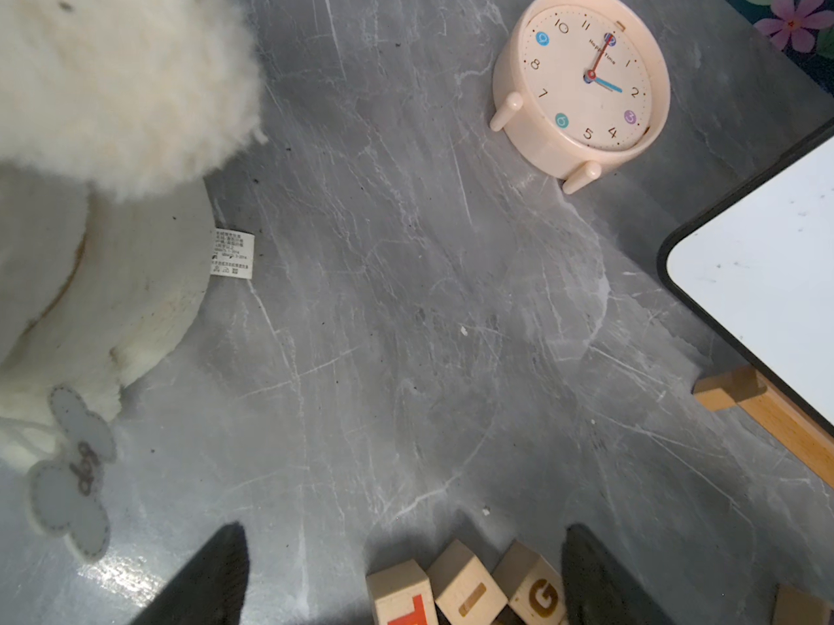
1. Could the gripper sweep through the whole right half of the photo and hit the part of the wooden stand located at (744, 389)?
A. yes
B. no
A.
2. If this photo were printed as a transparency, would the wooden stand located at (744, 389) appear on the right or left when viewed face-up?
A. left
B. right
B.
3. To move the white plush dog toward the middle of the image, do I slide it right or left?
A. right
B. left
A.
